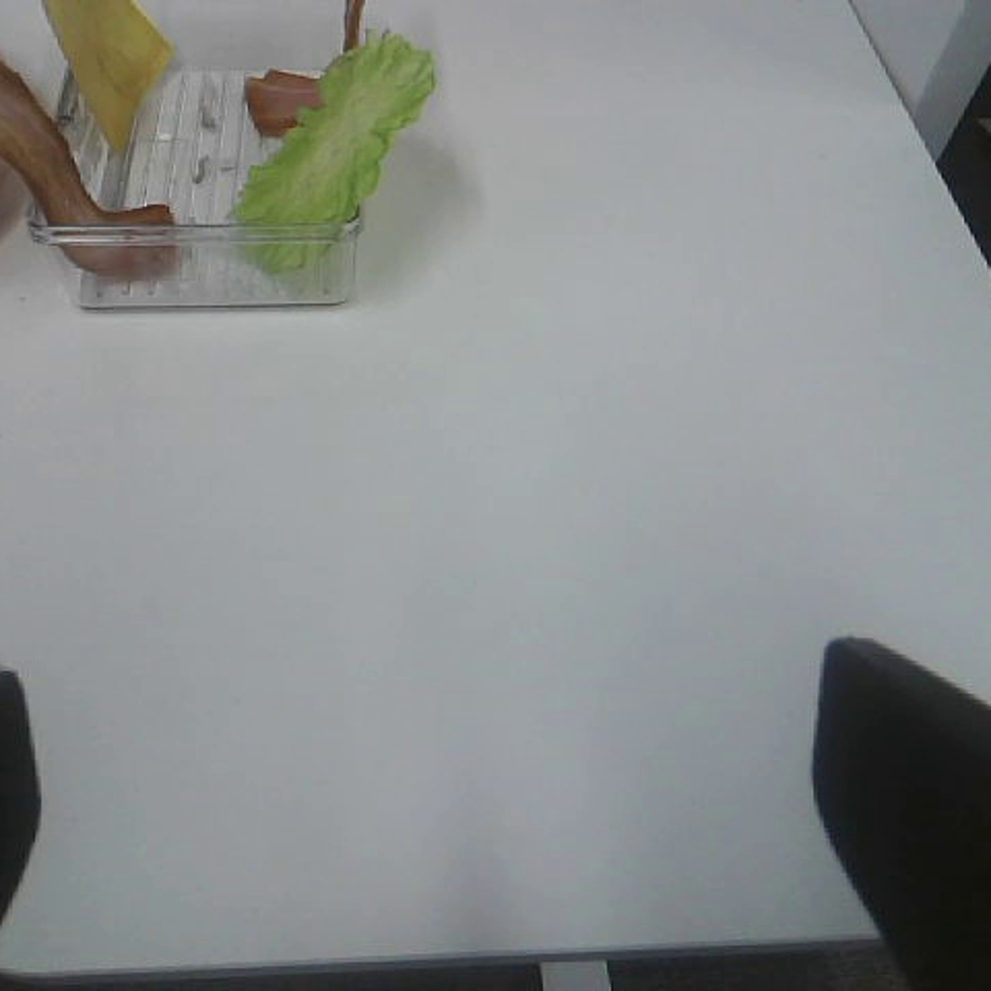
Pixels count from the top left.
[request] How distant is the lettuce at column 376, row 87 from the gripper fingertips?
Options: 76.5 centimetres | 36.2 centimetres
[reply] 36.2 centimetres
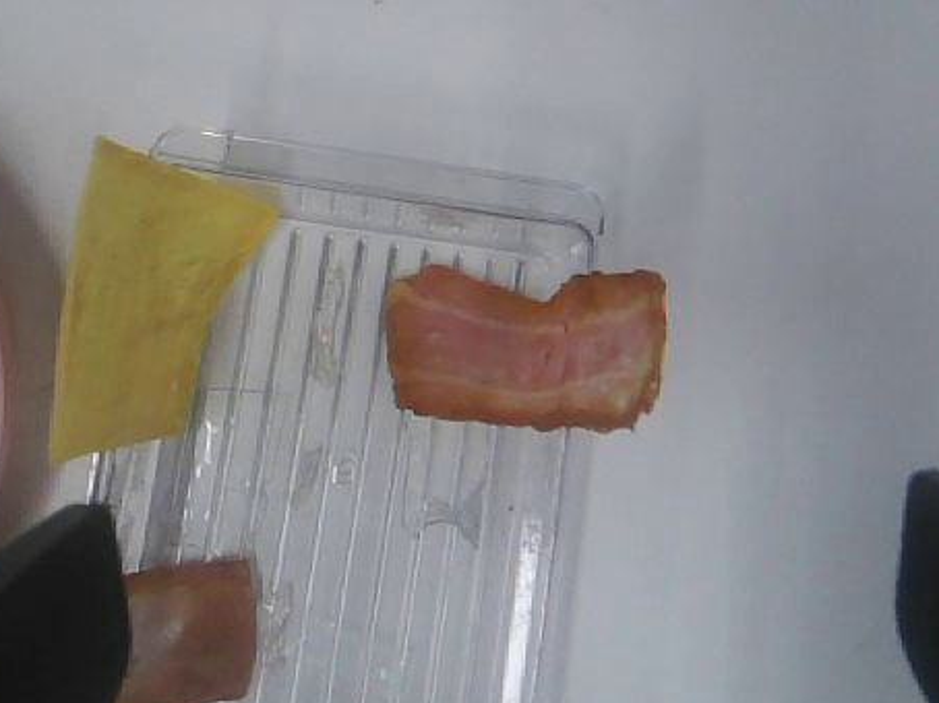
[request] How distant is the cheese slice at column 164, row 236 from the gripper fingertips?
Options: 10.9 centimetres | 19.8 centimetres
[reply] 19.8 centimetres
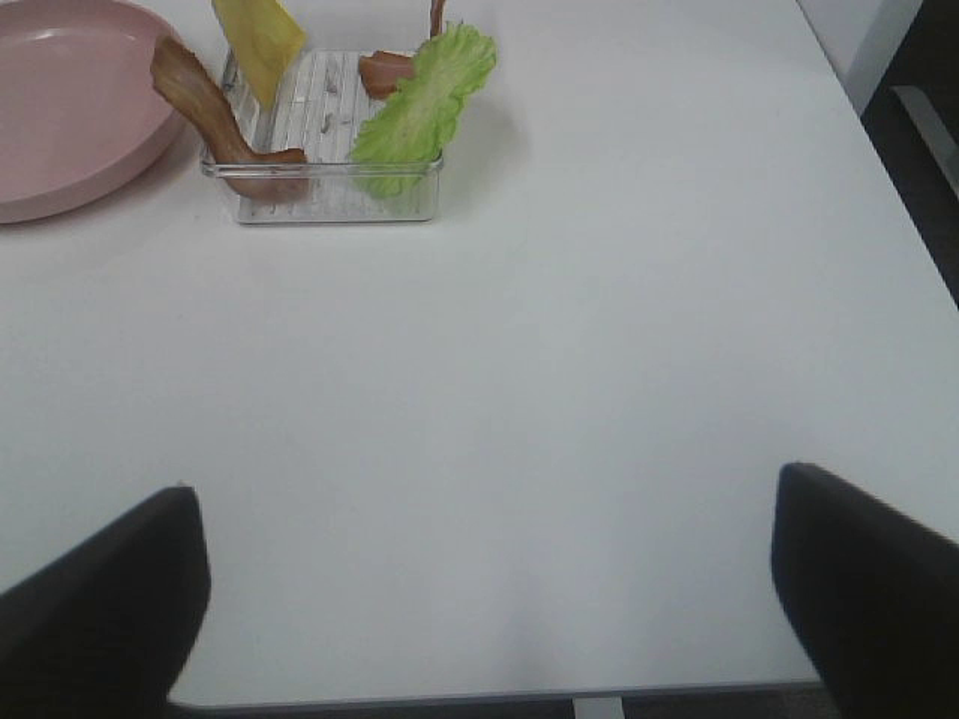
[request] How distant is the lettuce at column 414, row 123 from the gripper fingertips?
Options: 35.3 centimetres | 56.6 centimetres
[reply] 35.3 centimetres
